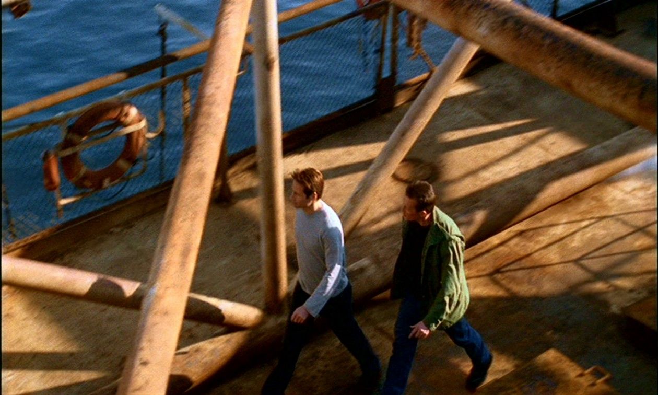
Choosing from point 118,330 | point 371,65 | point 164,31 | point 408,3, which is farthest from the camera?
point 371,65

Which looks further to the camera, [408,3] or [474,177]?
[474,177]

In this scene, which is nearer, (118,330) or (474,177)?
(118,330)

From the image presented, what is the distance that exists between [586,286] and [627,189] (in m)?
1.36

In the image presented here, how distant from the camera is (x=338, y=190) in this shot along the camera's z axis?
904 centimetres

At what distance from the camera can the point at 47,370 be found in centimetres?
708

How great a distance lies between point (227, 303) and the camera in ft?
21.4

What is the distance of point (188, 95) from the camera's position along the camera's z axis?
27.3 feet

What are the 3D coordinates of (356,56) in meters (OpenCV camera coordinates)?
(0.54, -2.75, 18.91)

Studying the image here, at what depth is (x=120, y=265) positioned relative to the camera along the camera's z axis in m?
8.14

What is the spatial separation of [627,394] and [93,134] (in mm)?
5009

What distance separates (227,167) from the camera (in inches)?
348

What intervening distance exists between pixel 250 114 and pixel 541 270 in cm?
984

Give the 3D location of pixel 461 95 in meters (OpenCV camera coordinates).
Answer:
(1.43, -1.10, 10.44)

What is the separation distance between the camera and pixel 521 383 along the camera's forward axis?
5695mm

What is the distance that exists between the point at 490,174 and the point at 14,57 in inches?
542

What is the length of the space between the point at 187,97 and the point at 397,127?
79.0 inches

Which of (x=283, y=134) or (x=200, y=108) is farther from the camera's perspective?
(x=283, y=134)

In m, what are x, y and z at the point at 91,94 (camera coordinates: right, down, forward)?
(-4.72, -2.05, 19.27)

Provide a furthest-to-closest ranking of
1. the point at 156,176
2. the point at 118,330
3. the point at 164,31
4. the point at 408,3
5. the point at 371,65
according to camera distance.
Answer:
the point at 371,65, the point at 156,176, the point at 164,31, the point at 118,330, the point at 408,3

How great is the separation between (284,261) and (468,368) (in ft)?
4.95

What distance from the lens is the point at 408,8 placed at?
4590 millimetres

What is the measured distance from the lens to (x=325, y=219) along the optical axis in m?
5.98
